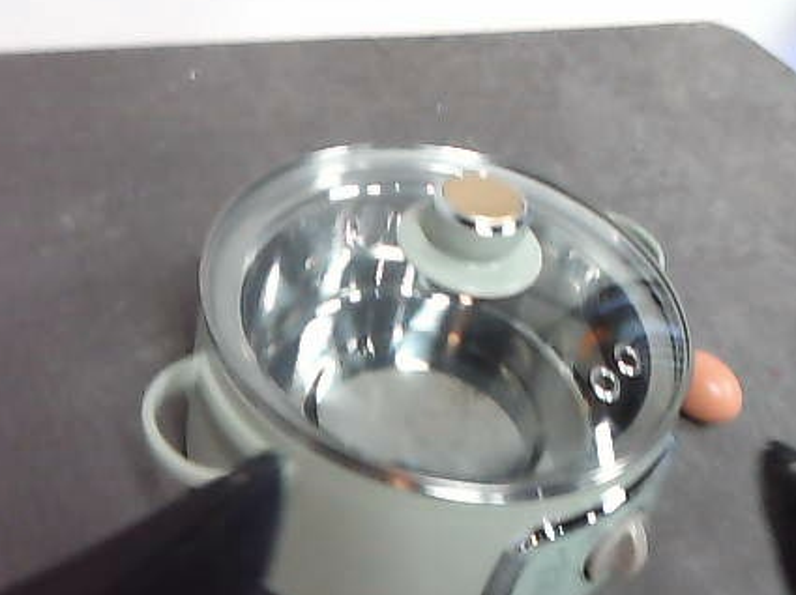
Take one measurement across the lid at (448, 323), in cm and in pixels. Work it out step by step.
Real size ≈ 23.6 cm
Edges: (216, 224), (674, 420)
Size in the image = √((674 − 216)² + (420 − 224)²) = 498 px
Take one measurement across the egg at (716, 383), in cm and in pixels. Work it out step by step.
Real size ≈ 4.3 cm
Edges: (708, 422), (722, 362)
Size in the image = √((722 − 708)² + (422 − 362)²) = 62 px
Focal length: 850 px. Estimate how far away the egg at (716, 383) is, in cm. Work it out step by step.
Depth = focal length × real size ÷ size in the image = 850 × 4.3 ÷ 62 = 59.0 cm
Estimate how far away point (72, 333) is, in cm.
50.8
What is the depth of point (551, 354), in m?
0.514
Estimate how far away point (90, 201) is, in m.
0.596
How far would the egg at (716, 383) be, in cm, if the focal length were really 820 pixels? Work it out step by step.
Depth = focal length × real size ÷ size in the image = 820 × 4.3 ÷ 62 = 56.9 cm
